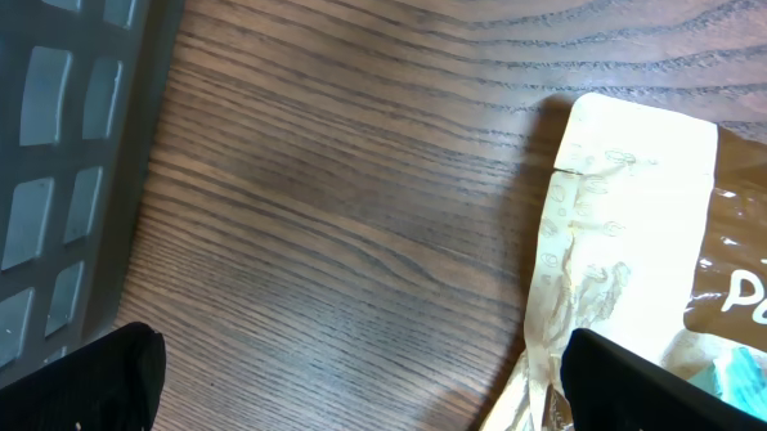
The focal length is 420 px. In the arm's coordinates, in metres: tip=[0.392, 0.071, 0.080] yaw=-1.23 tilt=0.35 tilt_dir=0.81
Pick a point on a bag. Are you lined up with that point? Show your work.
Bag: pixel (631, 212)
Spot straight below the gripper: (387, 251)
Offset right in the image ≈ 0.077 m
Offset up in the image ≈ 0.026 m
Image right, in the arm's axes = (cos(yaw), sin(yaw)) = (cos(-1.23), sin(-1.23)) = (0.334, -0.942)
Image up, in the arm's axes = (-sin(yaw), cos(yaw)) = (0.942, 0.334)
Move = offset right · image right + offset up · image up = 0.077 · (0.334, -0.942) + 0.026 · (0.942, 0.334) = (0.050, -0.064) m
Goal = tip + move = (0.392, 0.071) + (0.050, -0.064) = (0.442, 0.007) m
Length of the move = √(0.050² + (-0.064)²) = 0.081 m
Lined up (within 0.02 m)? 0.081 ≥ 0.02, so no
